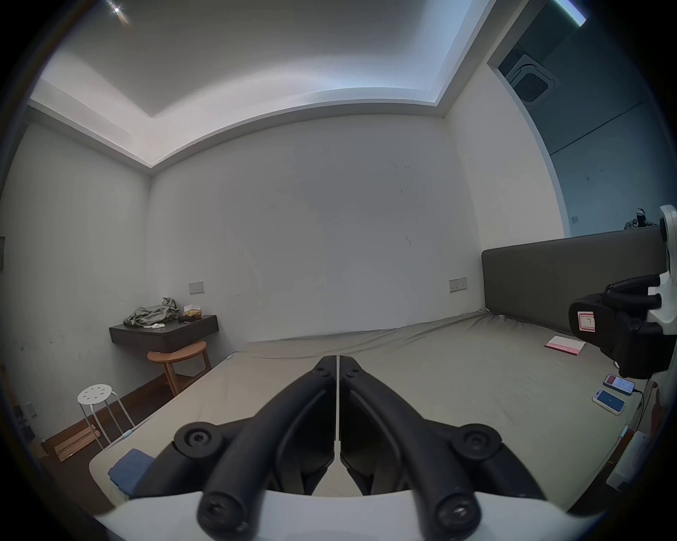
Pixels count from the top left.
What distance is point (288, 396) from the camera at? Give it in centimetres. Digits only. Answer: 6.9
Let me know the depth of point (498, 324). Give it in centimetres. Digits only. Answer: 102.4
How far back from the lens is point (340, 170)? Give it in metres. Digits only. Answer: 1.450
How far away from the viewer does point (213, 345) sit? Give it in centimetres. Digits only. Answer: 147.7
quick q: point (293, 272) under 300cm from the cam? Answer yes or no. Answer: Yes.
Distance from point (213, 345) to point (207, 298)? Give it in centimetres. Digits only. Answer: 42.2
